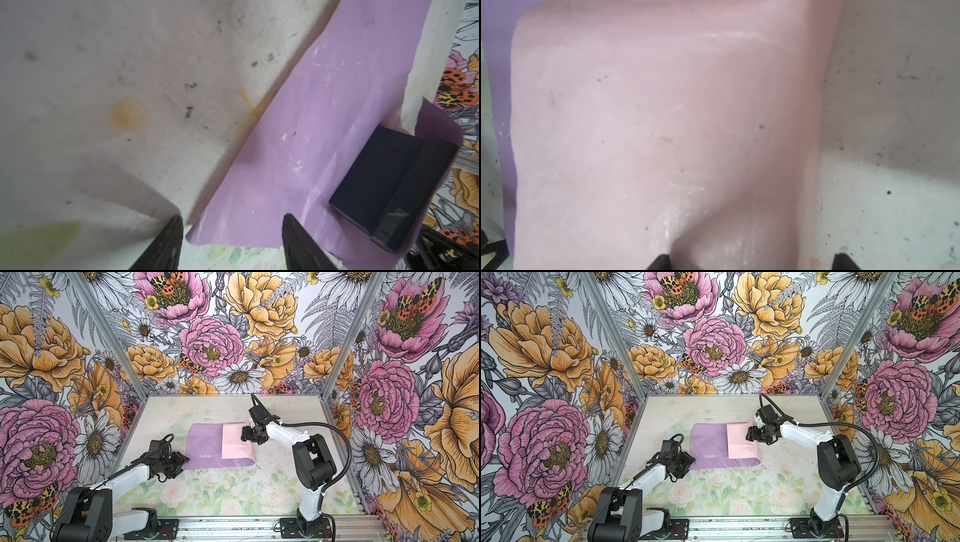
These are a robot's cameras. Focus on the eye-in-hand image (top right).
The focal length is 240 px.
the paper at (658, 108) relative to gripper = left 32 millimetres, up 56 millimetres, forward 18 millimetres
